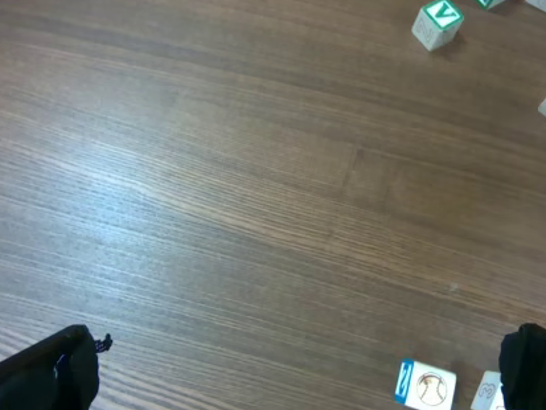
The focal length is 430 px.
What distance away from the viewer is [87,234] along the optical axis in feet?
1.126

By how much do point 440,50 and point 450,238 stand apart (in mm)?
183

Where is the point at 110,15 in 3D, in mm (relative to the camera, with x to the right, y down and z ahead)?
(-151, -177, 407)

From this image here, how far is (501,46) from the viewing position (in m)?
0.395

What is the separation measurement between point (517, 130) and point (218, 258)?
28.5 cm

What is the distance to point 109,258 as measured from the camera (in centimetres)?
33.8

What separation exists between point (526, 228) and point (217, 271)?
0.255 m

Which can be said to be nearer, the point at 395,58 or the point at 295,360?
the point at 295,360

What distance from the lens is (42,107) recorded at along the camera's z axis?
0.377m

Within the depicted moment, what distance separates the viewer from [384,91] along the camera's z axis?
381 mm

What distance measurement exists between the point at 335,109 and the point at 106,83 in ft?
0.660

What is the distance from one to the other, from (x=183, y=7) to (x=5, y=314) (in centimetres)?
30.0

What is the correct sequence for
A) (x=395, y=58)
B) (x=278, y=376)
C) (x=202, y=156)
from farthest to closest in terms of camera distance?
(x=395, y=58), (x=202, y=156), (x=278, y=376)

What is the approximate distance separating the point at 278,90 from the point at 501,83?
20.9 cm

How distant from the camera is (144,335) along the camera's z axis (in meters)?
0.321

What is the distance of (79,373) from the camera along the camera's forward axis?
93 mm

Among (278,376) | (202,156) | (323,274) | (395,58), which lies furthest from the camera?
(395,58)

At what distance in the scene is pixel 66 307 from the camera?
32.7cm

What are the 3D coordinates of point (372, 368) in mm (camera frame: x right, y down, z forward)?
(73, 120, 311)

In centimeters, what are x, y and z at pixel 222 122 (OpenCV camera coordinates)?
(-4.2, -7.1, 37.2)

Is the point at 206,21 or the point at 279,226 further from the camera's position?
the point at 206,21

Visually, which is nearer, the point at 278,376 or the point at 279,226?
the point at 278,376

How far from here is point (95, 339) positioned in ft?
1.051
